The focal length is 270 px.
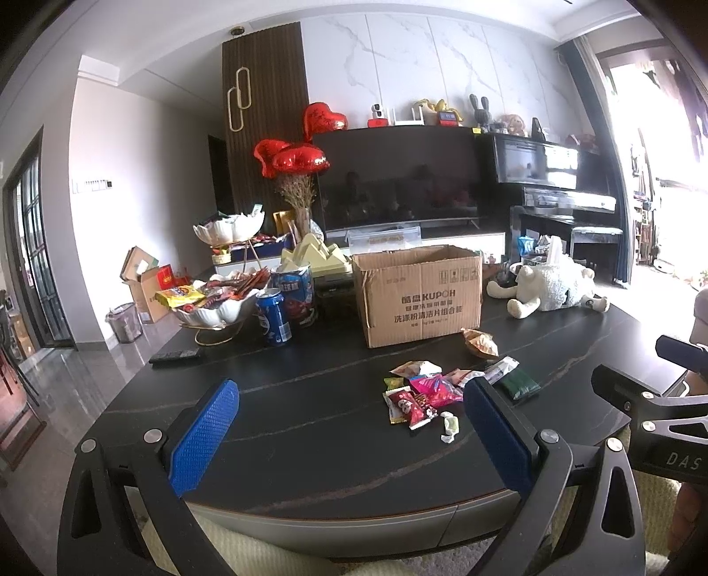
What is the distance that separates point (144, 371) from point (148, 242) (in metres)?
2.330

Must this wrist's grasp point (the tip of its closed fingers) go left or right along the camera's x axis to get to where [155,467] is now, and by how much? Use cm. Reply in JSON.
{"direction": "left", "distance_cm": 5.4}

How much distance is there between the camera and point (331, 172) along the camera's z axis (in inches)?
66.63

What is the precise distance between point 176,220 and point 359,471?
3248 mm

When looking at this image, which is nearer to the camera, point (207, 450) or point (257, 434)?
point (207, 450)

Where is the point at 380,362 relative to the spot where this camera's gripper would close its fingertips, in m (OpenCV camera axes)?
(0.053, 0.072, 0.333)

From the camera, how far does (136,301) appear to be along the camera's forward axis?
1.813 meters

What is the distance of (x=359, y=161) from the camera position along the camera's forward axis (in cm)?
166.8

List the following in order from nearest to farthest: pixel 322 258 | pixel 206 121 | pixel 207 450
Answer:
pixel 207 450 < pixel 322 258 < pixel 206 121

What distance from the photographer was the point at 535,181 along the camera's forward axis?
5.155 ft

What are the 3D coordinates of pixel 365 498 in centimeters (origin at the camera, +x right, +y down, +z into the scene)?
(1.6, 20.6, 23.1)

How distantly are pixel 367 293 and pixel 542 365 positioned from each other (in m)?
0.332

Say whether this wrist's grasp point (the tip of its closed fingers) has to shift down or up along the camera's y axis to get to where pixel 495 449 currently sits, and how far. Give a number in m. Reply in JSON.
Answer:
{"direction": "down", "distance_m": 0.018}

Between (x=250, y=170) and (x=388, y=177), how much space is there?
39.48 inches

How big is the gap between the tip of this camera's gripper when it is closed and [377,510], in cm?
19.7

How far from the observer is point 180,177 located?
257.5 centimetres

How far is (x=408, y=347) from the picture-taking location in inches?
19.46

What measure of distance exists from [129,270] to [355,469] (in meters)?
2.396

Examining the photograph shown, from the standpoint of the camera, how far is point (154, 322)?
190.3 cm

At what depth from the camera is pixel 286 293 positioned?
585 mm

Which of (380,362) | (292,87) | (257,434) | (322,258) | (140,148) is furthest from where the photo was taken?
(140,148)

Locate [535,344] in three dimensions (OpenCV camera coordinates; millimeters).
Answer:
(351, 82, 425)

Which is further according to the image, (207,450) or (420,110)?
(420,110)

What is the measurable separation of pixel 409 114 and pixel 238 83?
131.6cm

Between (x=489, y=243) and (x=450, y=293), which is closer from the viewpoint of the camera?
(x=450, y=293)

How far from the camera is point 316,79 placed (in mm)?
1526

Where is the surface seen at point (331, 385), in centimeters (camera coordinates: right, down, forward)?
(-3.0, 13.4, 41.9)
